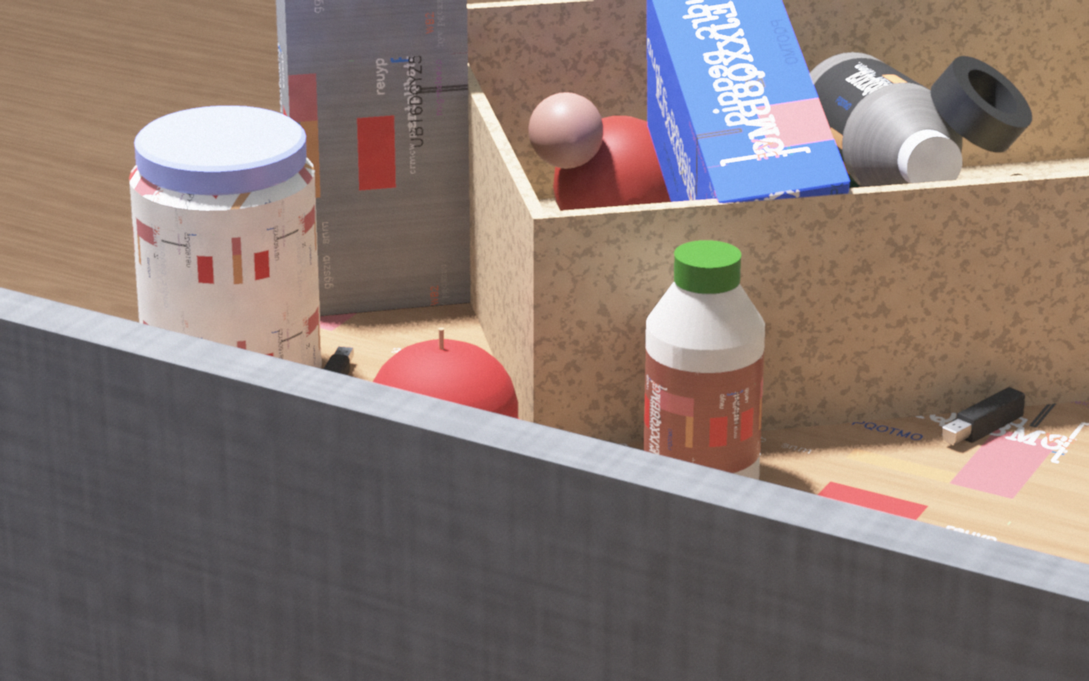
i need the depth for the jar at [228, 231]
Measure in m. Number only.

1.31

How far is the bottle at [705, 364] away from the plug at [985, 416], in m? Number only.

0.16

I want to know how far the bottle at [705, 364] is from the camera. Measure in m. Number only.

1.24

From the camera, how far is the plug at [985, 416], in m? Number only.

1.33

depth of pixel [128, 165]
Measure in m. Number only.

3.70

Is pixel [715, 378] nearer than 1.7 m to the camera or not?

Yes

